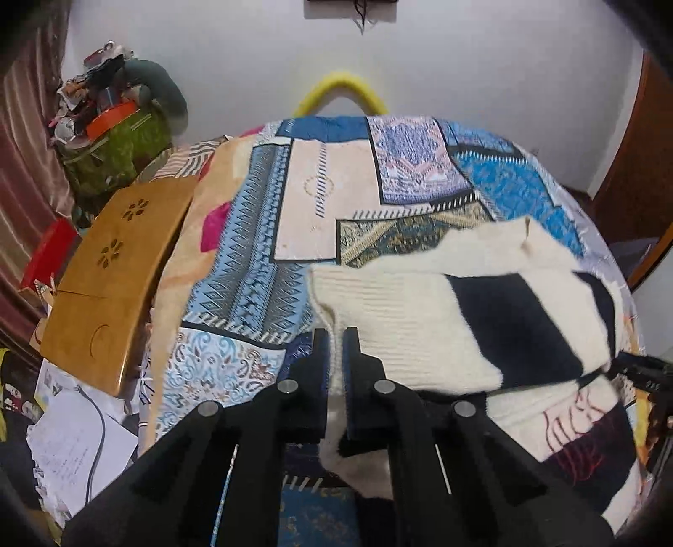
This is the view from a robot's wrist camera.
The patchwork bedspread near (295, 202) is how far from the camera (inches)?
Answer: ~16.7 in
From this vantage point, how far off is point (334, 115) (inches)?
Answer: ~46.6 in
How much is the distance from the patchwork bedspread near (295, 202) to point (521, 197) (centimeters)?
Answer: ~46.1 cm
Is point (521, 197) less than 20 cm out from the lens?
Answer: no
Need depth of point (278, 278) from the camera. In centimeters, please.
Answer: ~34.0 cm
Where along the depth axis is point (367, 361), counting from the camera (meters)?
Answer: ~0.097 m
